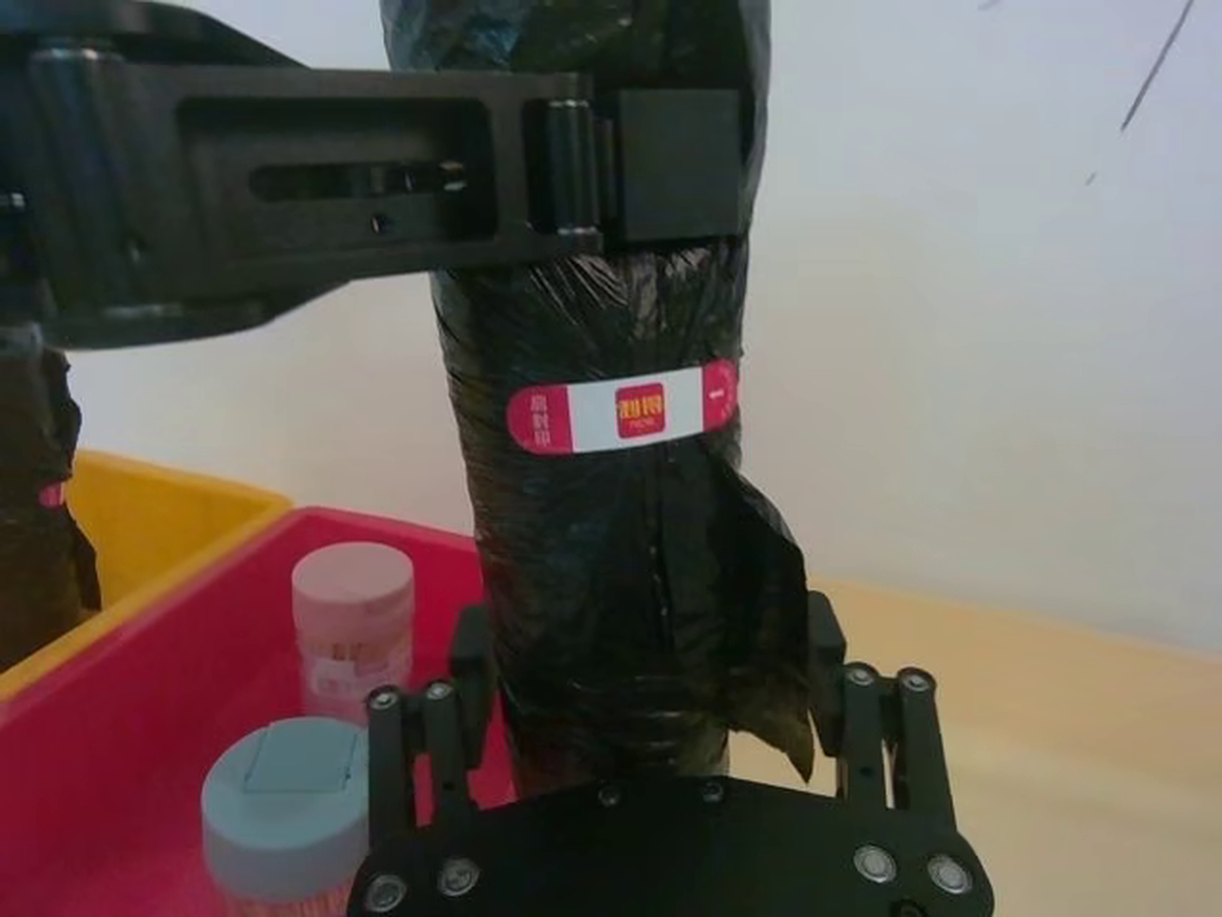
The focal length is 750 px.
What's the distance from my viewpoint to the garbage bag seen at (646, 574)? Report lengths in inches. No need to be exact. Roughly 5in.
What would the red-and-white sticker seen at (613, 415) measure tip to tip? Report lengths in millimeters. Roughly 34mm.
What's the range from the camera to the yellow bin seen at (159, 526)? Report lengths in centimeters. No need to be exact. Roughly 41cm.
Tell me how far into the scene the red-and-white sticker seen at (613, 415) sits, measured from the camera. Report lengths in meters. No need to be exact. Roughly 0.10m.
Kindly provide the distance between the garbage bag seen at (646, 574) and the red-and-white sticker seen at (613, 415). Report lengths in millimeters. Roughly 27mm.
